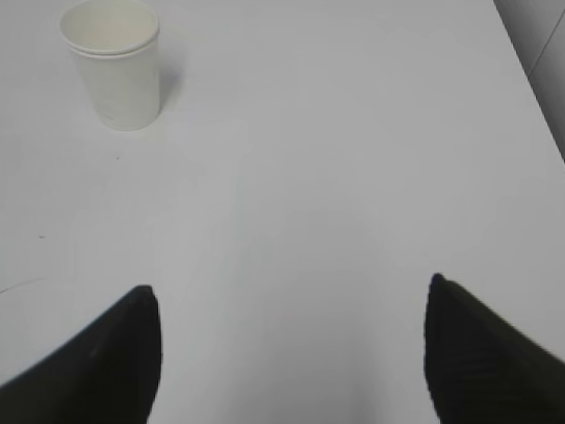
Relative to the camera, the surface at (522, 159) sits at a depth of 45 cm.
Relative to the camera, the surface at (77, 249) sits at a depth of 37 cm.
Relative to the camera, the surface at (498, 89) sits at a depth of 51 cm.
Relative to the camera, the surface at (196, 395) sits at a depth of 32 cm.
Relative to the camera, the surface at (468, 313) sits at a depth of 10 cm.
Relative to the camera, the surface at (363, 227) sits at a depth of 40 cm.
